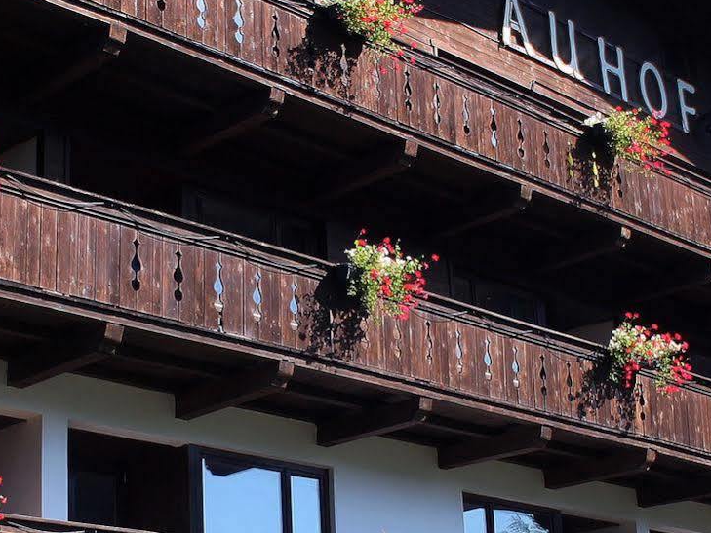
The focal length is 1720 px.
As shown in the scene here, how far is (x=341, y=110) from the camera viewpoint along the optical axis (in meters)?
20.3

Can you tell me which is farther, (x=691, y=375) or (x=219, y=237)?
(x=691, y=375)

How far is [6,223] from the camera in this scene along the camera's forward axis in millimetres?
16466

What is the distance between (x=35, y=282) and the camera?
16.5 meters

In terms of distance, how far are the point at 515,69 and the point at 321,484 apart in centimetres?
774

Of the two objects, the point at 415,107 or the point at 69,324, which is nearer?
the point at 69,324

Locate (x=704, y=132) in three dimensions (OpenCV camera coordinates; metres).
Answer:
(5.88, -2.25, 29.40)

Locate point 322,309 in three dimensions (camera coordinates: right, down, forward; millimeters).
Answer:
(-374, 484, 19292)

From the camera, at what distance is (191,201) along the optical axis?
20700 mm

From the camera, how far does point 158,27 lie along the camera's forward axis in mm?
18423

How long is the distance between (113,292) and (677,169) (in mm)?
11943

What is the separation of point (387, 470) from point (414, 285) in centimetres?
288

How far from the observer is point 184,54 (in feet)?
61.2

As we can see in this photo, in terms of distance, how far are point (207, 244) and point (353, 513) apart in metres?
4.66

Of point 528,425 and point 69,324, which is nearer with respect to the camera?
point 69,324

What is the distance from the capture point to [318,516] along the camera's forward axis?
823 inches

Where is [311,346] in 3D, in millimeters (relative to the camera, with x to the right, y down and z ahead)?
(-488, 888, 19026)

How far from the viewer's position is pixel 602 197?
23794mm

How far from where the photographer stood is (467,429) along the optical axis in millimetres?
21957

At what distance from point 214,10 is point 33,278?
4.19 metres

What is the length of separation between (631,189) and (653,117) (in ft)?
12.0

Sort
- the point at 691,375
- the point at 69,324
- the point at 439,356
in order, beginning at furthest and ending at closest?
the point at 691,375, the point at 439,356, the point at 69,324

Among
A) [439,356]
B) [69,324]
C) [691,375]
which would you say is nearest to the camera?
[69,324]
